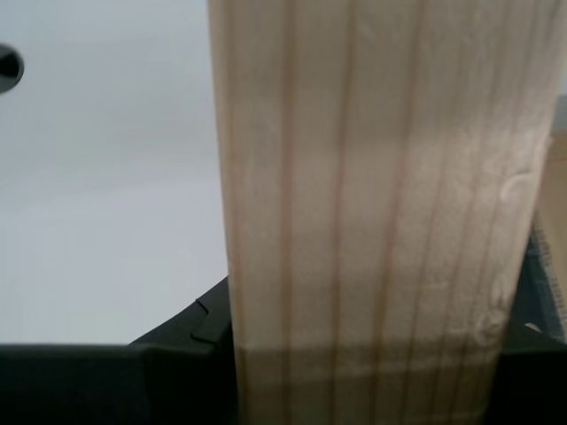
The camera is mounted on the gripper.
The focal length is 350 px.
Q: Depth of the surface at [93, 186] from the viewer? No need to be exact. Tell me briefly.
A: Maybe 0.36m.
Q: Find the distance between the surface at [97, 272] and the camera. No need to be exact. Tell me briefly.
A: Roughly 0.35m from the viewpoint.
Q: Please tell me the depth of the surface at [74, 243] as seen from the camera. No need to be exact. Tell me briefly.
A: Close to 0.35m.
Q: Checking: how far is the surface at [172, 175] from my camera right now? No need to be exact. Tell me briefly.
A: The camera is 0.37m from the surface at [172, 175].
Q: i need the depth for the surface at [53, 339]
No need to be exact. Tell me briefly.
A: I'd say 0.34m.
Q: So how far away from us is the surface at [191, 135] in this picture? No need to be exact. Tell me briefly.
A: About 0.38m.
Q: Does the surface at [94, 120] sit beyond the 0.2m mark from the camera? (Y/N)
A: Y
